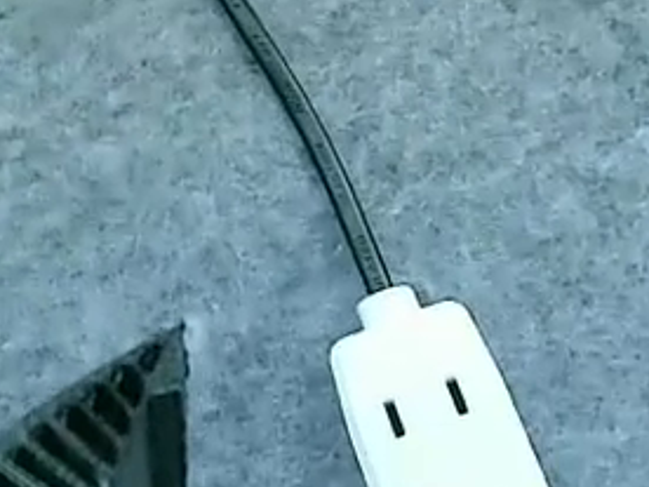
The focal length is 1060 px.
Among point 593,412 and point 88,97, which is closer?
point 593,412

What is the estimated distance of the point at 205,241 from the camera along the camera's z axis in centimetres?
21.7

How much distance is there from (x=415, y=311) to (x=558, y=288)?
0.033 meters

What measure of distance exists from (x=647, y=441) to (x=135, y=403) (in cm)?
11.6

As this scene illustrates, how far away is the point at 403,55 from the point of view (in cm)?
22.1

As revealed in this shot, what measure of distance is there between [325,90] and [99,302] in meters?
0.064

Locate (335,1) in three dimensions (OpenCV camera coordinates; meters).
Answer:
(0.002, -0.052, 0.226)

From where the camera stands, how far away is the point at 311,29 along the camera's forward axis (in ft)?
0.738

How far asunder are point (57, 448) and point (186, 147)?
0.124m

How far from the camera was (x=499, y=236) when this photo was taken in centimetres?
21.1

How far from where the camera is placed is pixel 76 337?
0.216m

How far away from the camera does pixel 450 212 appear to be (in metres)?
0.213

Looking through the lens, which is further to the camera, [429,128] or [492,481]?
[429,128]

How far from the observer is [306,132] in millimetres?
218

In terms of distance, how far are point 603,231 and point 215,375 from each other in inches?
3.16

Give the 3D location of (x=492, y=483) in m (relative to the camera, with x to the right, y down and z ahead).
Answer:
(0.027, 0.039, 0.179)

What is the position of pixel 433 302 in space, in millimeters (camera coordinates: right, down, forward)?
(21, 11, 209)

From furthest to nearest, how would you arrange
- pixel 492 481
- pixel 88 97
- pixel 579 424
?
1. pixel 88 97
2. pixel 579 424
3. pixel 492 481

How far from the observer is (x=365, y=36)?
223 mm

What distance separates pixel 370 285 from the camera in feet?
0.681

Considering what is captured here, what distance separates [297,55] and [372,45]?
1.6 centimetres

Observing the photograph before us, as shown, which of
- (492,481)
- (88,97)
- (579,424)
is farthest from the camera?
(88,97)

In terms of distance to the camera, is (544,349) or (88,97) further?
(88,97)
